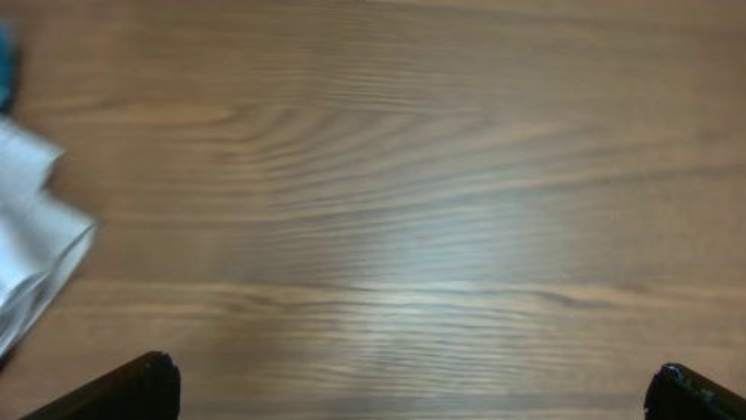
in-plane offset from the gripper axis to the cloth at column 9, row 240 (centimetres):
left 20.4 and down 5.2
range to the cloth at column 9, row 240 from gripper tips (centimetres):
25.4
